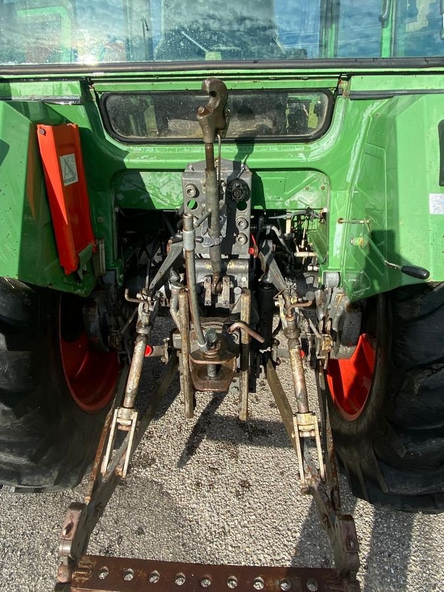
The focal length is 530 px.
How far does the camera sit from the metal pipe at (213, 214)?
about 1.5 m
The window glass at (241, 106) — depth?
about 1.7 m
Need to know how long the window glass at (241, 106) is before moving on.
about 0.7 m
